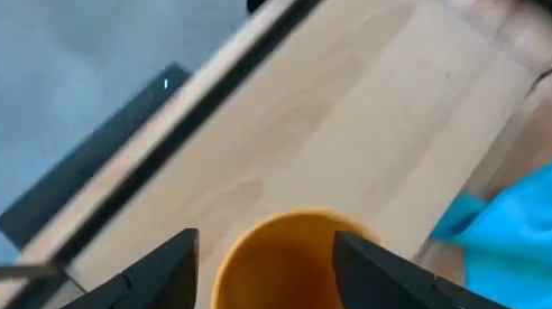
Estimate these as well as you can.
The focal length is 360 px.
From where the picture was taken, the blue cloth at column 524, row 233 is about 323 mm away.
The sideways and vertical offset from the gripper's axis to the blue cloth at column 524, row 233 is 246 mm right and 96 mm down.
